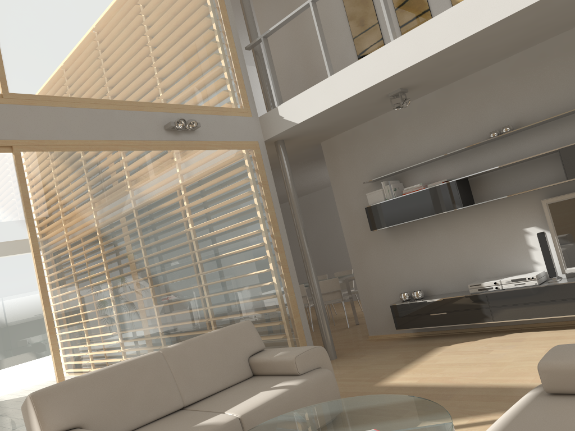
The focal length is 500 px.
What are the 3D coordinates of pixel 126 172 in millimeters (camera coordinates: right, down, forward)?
(-1492, -402, 4602)

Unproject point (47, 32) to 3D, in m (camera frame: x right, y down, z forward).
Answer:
(-2.12, -1.62, 4.39)

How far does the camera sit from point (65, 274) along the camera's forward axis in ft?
13.2

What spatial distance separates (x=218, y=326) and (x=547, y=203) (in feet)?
11.2

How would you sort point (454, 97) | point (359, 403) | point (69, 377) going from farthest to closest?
point (454, 97) > point (69, 377) > point (359, 403)

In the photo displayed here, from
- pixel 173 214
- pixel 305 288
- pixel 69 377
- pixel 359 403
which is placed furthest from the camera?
pixel 305 288

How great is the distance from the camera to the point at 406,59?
14.9 ft

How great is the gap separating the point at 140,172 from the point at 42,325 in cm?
160

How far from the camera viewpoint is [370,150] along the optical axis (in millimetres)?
6225

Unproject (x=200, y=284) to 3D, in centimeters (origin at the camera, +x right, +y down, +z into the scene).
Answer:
(-85, 67, 488)

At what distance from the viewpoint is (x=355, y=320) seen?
26.1 feet

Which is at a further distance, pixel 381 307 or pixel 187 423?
pixel 381 307

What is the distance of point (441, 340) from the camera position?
216 inches

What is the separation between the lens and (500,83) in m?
5.06

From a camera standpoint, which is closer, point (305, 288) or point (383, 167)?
point (383, 167)

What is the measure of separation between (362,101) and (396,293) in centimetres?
242

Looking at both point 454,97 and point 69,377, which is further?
point 454,97

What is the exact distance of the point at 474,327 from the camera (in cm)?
552

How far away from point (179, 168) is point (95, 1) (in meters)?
1.78

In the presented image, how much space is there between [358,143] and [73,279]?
378 centimetres

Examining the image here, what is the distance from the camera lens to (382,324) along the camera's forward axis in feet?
20.9

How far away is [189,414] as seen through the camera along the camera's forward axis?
3.26 metres

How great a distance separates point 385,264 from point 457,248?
99 cm
